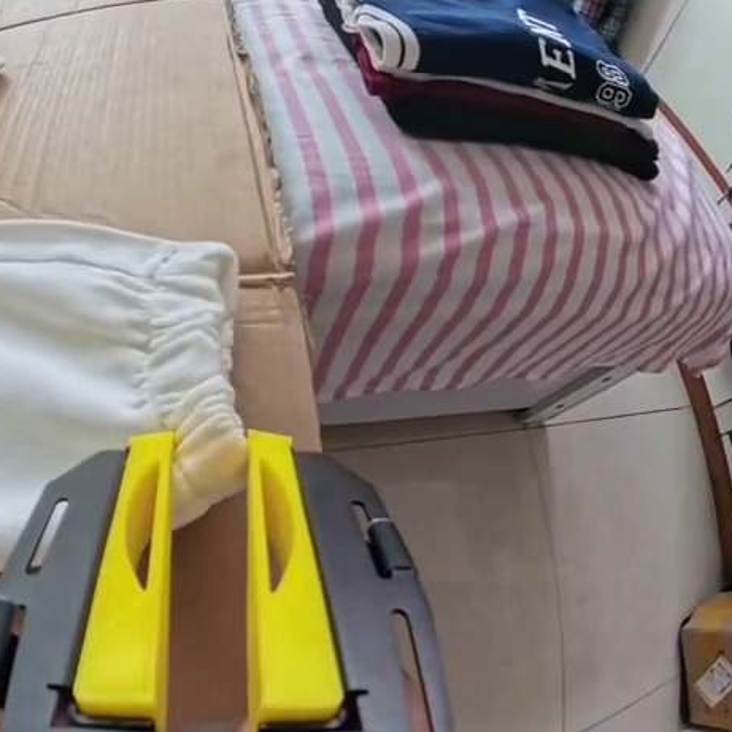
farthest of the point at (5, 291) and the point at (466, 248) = The point at (466, 248).
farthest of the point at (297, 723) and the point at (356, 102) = The point at (356, 102).
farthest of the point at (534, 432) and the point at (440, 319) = The point at (534, 432).
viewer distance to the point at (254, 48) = 46.8 centimetres.
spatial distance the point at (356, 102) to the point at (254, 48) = 15.6 centimetres.
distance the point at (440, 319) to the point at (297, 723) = 43.2 centimetres.
